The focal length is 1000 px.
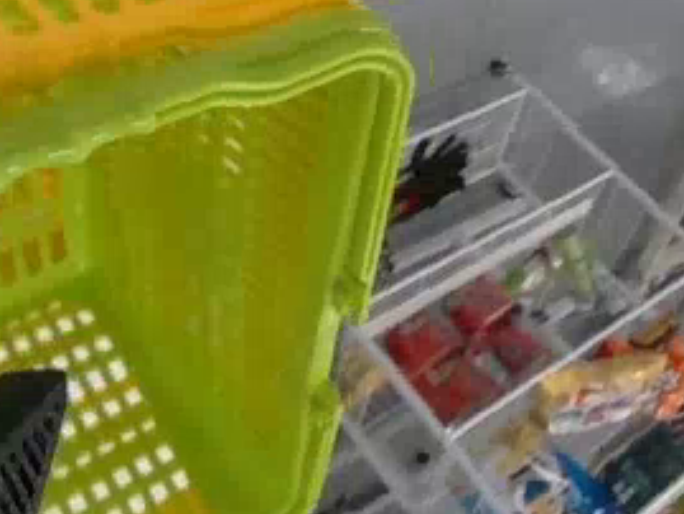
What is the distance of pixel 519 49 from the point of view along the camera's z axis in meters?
2.236

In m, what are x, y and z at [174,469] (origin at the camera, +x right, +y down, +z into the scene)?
(-0.086, 0.109, 0.557)

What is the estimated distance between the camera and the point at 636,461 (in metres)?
2.096

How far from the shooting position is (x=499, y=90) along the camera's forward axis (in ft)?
7.445

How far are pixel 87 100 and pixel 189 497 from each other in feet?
1.136

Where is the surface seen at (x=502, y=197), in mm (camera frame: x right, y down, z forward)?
(426, -159, 2638)

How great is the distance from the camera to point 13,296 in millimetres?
578

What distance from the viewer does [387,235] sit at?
240.6 centimetres

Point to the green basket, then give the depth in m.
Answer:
(204, 283), 0.485 m

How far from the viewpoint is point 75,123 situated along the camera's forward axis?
0.242 meters

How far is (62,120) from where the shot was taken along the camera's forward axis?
24.1 centimetres

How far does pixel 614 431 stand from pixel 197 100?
75.17 inches

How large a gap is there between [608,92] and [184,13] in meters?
2.574

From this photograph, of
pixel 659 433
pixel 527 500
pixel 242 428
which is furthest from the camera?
pixel 659 433

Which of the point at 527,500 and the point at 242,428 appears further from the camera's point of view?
the point at 527,500

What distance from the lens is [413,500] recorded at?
1.811 metres
